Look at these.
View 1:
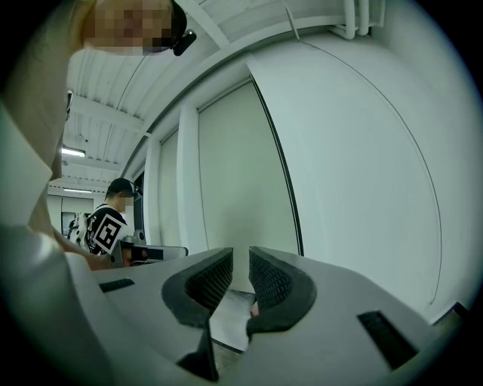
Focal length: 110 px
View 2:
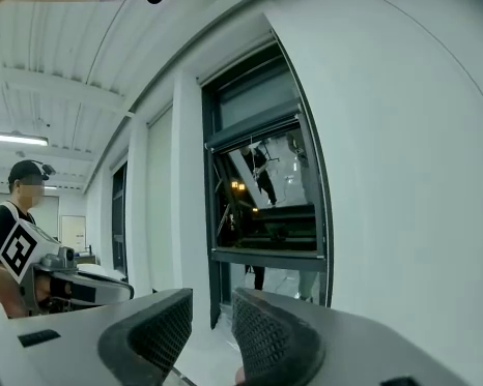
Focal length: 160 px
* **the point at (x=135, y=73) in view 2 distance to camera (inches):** 50.2
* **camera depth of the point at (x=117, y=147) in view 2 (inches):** 85.4
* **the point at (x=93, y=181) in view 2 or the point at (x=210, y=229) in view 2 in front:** point at (x=210, y=229) in view 2
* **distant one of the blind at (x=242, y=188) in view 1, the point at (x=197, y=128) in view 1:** point at (x=197, y=128) in view 1
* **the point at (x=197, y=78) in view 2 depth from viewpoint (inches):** 50.1
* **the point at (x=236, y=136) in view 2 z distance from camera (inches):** 42.9
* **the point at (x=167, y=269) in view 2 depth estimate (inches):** 47.8
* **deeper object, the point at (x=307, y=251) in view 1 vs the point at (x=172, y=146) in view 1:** point at (x=172, y=146) in view 1
